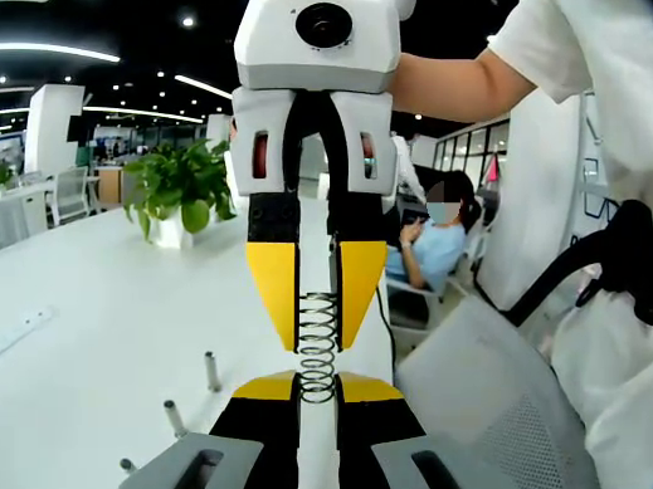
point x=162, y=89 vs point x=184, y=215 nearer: point x=184, y=215
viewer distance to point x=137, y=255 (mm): 560
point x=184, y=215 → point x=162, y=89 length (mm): 5993
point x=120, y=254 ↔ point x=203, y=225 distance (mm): 254
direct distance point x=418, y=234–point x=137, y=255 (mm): 1061
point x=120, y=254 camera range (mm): 547
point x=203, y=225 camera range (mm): 608
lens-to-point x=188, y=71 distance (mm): 3875
